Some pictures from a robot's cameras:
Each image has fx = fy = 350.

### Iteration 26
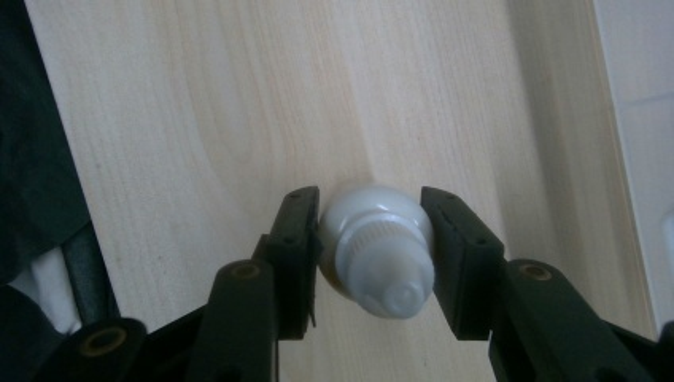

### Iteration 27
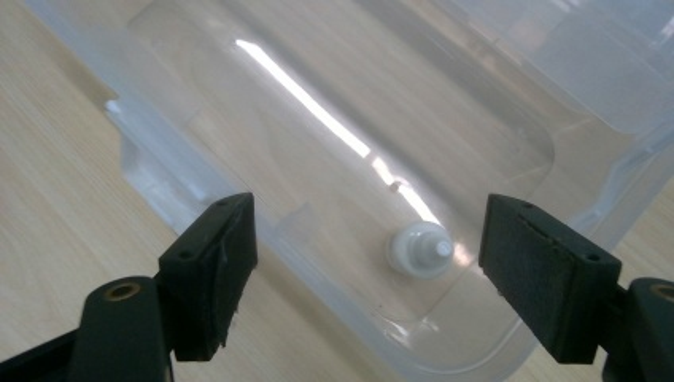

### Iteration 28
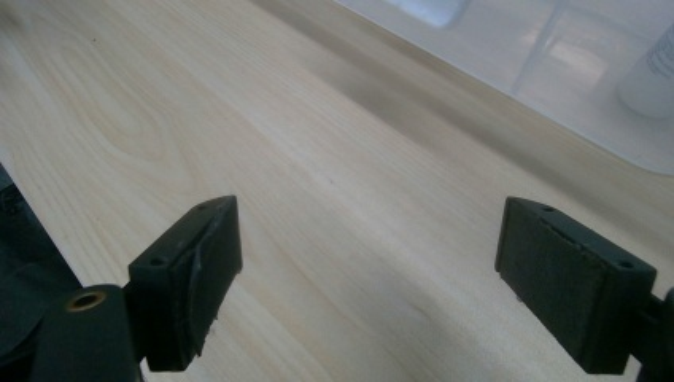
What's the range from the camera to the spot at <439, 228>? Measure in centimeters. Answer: About 15.6 cm
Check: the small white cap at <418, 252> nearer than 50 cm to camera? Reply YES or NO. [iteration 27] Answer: YES
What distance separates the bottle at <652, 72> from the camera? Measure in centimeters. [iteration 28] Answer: About 16.5 cm
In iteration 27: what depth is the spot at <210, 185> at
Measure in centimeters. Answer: About 14.3 cm
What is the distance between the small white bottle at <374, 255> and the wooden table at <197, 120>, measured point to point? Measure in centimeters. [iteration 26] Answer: About 9.4 cm
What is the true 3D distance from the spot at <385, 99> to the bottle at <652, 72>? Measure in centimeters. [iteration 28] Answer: About 12.7 cm
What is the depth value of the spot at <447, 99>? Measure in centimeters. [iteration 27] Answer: About 24.9 cm
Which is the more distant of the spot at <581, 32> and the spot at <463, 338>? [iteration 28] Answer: The spot at <581, 32>
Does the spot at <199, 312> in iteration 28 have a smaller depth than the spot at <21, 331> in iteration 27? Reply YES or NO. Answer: YES
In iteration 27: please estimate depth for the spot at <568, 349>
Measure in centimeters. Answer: About 7.0 cm
